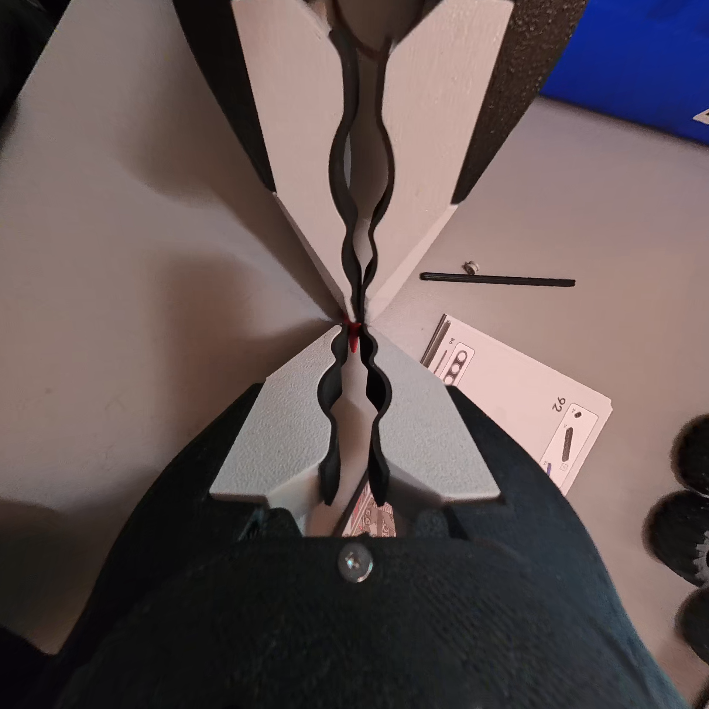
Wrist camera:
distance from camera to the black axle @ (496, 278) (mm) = 176
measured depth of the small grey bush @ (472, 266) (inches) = 6.7
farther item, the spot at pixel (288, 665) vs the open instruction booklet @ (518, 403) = open instruction booklet @ (518, 403)
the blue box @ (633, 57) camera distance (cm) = 13.9
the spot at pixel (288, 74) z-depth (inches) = 3.0
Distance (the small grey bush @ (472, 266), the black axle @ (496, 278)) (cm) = 1.8
